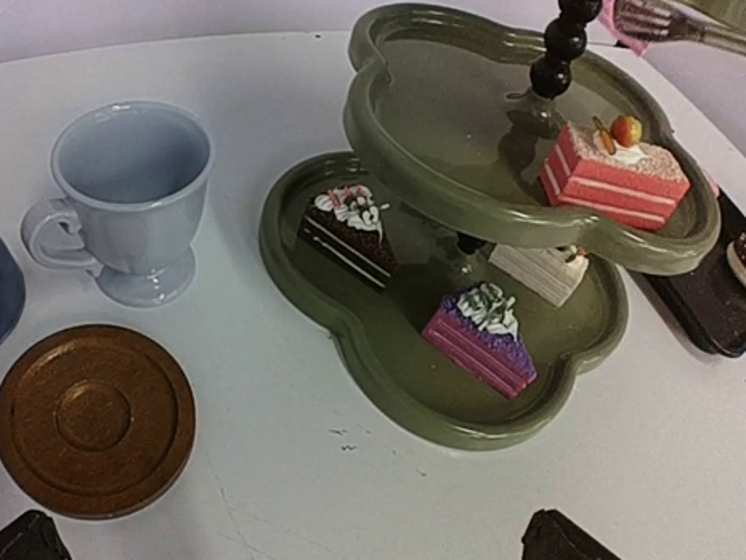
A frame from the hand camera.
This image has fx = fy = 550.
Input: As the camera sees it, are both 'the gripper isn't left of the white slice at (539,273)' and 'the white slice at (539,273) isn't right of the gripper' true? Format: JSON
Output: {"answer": "no"}
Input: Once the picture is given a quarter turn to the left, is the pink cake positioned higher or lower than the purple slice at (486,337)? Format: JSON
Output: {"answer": "higher"}
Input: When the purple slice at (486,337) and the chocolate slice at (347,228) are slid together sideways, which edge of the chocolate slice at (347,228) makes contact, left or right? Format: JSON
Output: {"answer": "right"}
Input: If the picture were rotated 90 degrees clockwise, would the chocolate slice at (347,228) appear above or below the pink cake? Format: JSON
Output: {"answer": "above"}
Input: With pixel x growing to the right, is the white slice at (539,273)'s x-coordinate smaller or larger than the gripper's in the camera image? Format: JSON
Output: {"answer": "larger"}
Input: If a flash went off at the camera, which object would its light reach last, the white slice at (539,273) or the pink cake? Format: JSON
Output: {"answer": "the white slice"}
